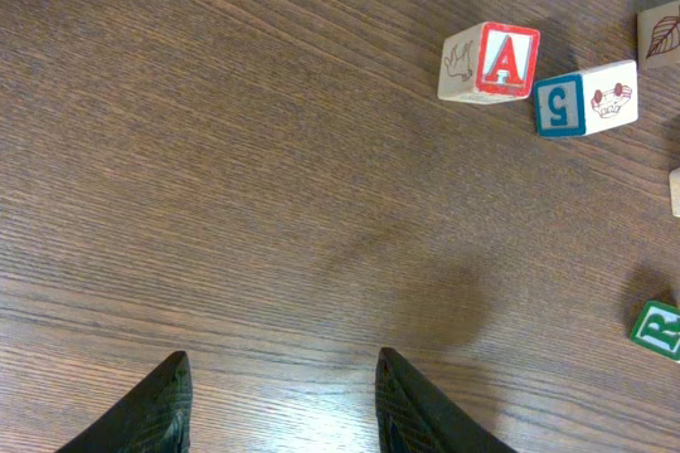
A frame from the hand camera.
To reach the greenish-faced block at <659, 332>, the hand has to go right.
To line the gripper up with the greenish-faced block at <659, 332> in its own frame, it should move 23cm right and 10cm down.
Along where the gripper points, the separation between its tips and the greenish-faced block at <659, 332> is 13cm.
